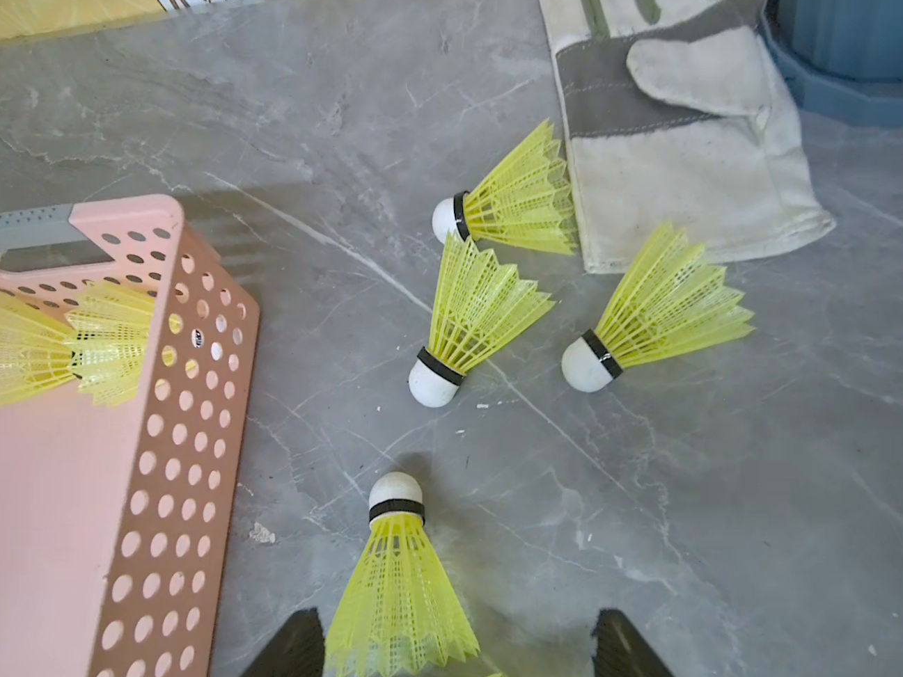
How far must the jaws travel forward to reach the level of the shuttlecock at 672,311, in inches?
5.3 in along the approach axis.
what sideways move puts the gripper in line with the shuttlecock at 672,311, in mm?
Roughly 97 mm right for the shuttlecock at 672,311.
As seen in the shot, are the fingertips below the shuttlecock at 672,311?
Yes.
